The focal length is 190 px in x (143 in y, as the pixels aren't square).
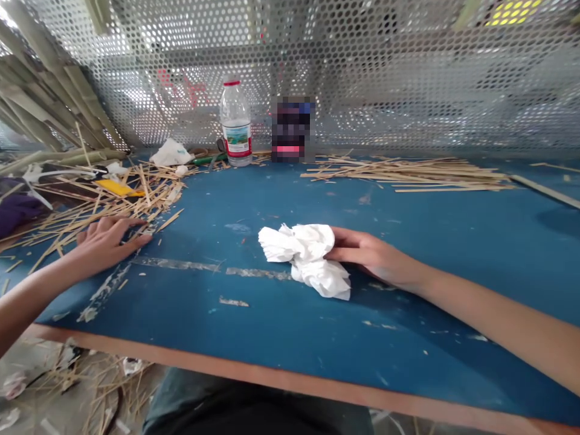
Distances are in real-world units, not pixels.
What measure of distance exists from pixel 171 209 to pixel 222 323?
276mm

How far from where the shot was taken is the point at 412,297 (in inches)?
11.23

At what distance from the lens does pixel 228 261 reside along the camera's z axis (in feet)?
0.897

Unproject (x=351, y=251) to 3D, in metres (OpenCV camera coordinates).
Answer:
(0.066, 0.052, 0.246)

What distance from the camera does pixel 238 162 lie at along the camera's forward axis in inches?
18.97

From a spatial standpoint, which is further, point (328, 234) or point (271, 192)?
point (271, 192)

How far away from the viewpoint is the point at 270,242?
0.277 m

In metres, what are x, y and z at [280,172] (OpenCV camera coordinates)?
(-0.026, -0.145, 0.480)

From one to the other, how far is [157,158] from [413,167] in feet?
2.020

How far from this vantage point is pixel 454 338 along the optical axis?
0.254m

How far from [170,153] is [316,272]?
1.721 ft

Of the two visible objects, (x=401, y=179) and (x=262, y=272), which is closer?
(x=262, y=272)

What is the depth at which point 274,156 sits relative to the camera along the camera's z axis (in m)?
0.493

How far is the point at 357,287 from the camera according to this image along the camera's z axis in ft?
0.911

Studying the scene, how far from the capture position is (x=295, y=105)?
50.2cm

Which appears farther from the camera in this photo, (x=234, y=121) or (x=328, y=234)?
(x=234, y=121)

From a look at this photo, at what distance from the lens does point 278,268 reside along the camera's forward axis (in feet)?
0.913

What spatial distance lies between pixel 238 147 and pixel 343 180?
257mm

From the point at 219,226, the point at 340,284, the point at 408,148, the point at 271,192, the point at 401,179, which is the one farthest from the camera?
the point at 408,148

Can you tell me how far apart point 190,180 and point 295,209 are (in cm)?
26.6

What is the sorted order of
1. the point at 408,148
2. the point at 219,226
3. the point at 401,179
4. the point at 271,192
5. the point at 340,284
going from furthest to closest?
the point at 408,148 > the point at 401,179 > the point at 271,192 > the point at 219,226 > the point at 340,284

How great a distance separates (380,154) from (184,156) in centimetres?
51.9

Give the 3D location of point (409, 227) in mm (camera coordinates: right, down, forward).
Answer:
(189, 22, 387)
